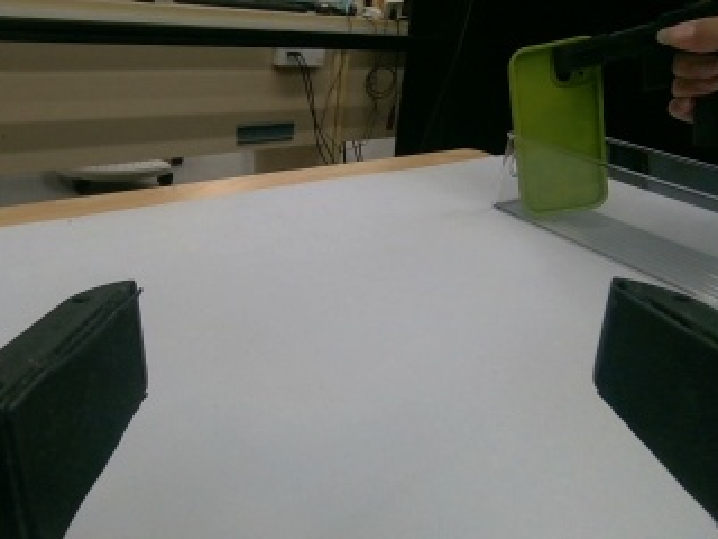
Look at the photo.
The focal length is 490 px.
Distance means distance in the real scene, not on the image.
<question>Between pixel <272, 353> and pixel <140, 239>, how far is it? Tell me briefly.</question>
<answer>approx 166 mm</answer>
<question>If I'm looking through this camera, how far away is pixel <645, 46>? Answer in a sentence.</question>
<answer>The camera is 401 mm from pixel <645, 46>.</answer>
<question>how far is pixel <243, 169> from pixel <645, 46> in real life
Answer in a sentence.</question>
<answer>The distance is about 2064 mm.</answer>
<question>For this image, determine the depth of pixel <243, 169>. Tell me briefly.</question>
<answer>Somewhere near 2289 mm.</answer>
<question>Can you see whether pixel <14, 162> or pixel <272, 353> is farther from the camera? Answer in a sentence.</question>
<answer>I think pixel <14, 162>.</answer>
